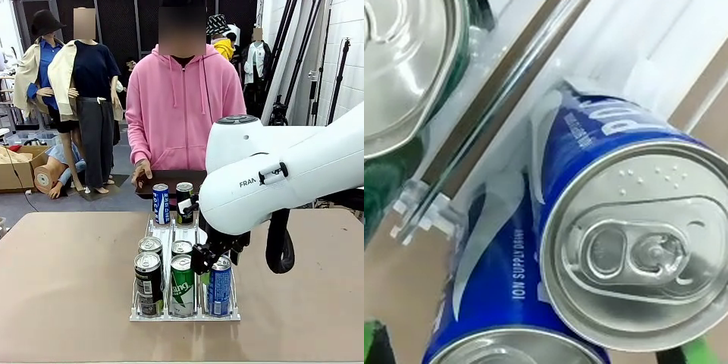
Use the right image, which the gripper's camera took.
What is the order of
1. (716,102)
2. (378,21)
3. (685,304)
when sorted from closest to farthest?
(378,21)
(685,304)
(716,102)

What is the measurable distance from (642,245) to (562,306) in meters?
0.021

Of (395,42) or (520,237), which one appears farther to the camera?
(520,237)

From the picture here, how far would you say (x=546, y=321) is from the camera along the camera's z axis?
0.102 m

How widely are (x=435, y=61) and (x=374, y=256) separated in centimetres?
18.7

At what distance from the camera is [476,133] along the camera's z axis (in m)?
0.225

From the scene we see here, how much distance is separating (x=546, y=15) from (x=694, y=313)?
0.507ft

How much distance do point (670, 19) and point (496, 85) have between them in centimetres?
8.8

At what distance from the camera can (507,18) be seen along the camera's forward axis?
0.685 ft

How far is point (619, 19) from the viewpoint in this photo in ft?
0.703

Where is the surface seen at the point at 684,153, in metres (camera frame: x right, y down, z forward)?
(0.028, -0.006, 0.095)

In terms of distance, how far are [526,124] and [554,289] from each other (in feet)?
0.445

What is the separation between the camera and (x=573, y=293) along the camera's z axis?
100mm

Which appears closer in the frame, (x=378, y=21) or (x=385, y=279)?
(x=378, y=21)

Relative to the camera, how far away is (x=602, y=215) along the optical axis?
96 mm

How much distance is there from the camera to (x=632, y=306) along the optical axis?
0.102 metres

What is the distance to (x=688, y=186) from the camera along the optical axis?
0.315 ft

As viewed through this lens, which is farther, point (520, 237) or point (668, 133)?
point (520, 237)

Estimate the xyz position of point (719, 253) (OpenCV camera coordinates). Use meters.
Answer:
(0.038, 0.015, 0.100)

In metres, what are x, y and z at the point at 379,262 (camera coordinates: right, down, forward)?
(-0.089, 0.043, 0.248)

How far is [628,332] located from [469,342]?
3.5 cm

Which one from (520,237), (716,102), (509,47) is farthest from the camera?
(716,102)

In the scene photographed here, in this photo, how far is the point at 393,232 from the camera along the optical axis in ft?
0.798
